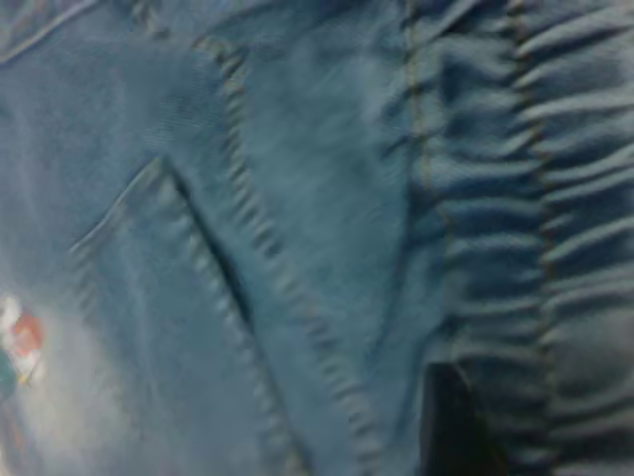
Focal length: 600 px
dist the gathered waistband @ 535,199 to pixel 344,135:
5 centimeters
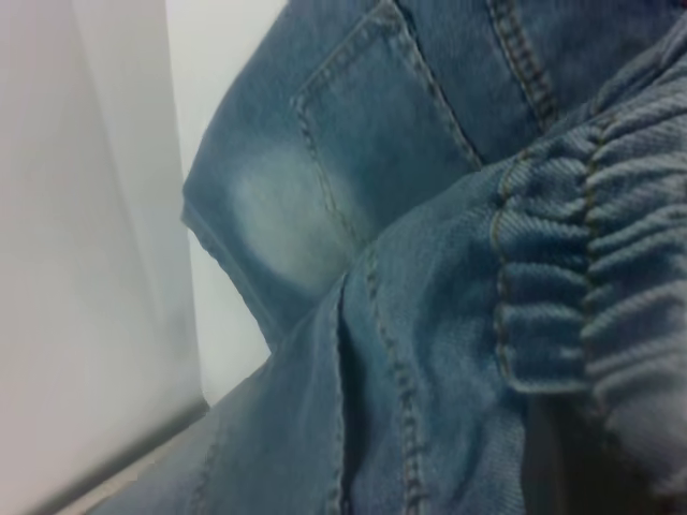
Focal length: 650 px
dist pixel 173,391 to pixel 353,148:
79 centimeters
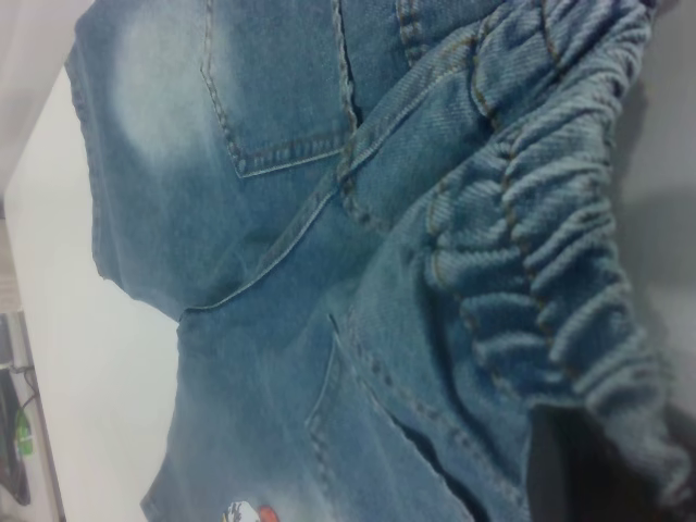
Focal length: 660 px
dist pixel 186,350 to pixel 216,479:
8 centimeters
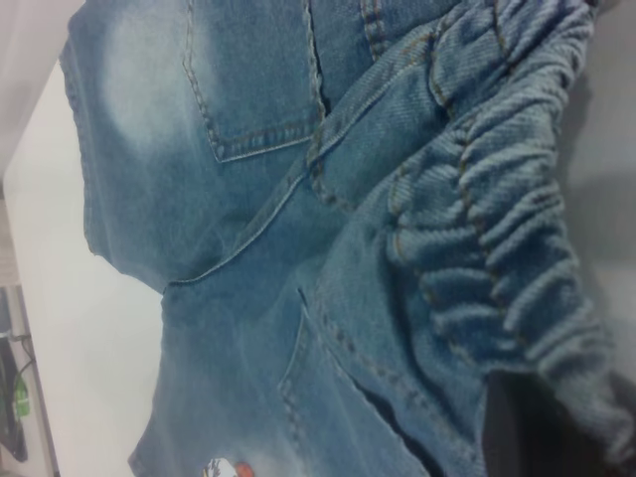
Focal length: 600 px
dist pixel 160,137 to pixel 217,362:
15 centimeters
